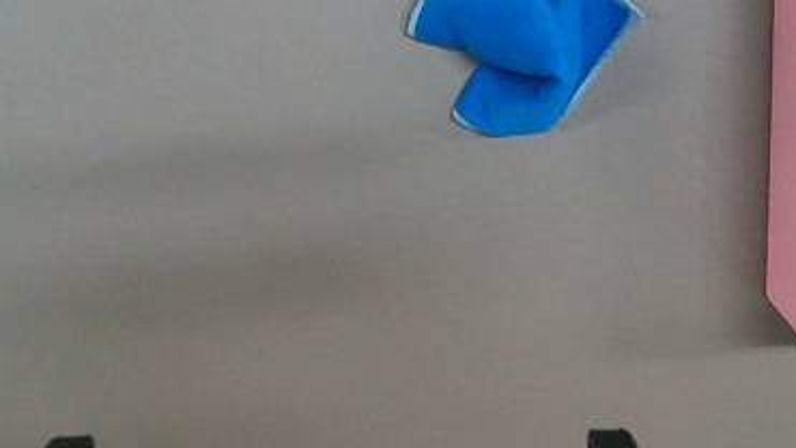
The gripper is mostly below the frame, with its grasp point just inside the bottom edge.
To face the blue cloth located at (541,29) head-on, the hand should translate 11 cm right and 9 cm up.
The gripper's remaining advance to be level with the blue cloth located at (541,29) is 39 cm.
